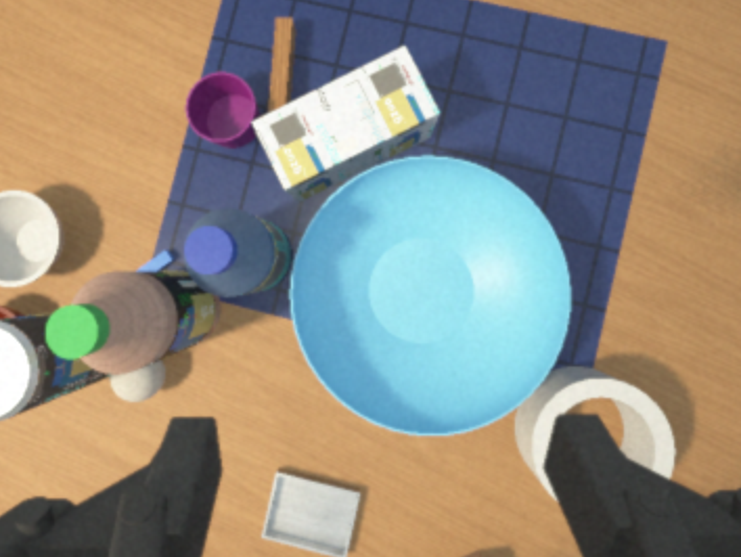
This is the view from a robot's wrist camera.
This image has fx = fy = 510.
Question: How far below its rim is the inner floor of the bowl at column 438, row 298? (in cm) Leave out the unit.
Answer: 5.8

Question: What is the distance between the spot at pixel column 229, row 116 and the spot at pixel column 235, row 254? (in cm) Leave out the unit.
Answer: 18.1

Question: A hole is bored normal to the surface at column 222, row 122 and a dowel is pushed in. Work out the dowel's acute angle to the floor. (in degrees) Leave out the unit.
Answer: 90

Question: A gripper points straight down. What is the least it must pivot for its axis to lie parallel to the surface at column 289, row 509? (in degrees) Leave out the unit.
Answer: 90

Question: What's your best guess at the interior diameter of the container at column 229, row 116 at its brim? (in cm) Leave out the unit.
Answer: 5.4

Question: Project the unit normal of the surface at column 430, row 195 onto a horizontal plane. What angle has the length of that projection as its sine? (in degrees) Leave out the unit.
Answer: 37

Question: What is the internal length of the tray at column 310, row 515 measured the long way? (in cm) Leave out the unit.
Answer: 6.8

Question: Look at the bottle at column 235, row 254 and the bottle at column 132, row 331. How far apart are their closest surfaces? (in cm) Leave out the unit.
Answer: 1.7

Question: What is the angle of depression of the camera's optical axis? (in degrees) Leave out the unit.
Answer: 89

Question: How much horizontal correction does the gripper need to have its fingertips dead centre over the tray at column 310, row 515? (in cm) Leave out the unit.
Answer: 18.1

